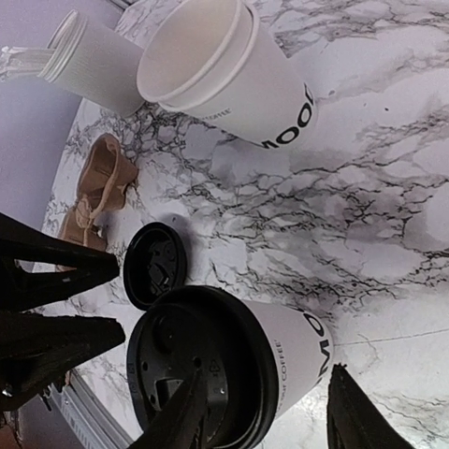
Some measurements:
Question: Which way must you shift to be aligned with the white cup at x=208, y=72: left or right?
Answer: left

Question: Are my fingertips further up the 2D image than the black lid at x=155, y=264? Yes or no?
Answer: no

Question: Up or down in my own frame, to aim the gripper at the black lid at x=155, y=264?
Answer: down

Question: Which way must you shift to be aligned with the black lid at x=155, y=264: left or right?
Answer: left

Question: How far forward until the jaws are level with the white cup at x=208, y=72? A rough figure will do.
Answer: 11 cm

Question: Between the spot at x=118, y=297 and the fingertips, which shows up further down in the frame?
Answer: the fingertips

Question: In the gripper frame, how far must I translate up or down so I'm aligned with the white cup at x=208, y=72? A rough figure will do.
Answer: up 9 cm

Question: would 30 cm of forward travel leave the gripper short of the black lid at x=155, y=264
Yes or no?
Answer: no

